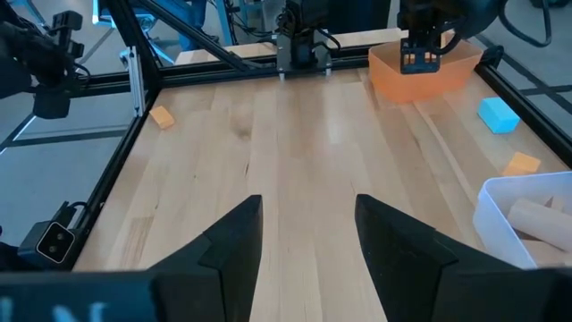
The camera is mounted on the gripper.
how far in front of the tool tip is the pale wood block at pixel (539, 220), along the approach 195 millimetres.
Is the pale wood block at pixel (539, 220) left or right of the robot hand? Right.
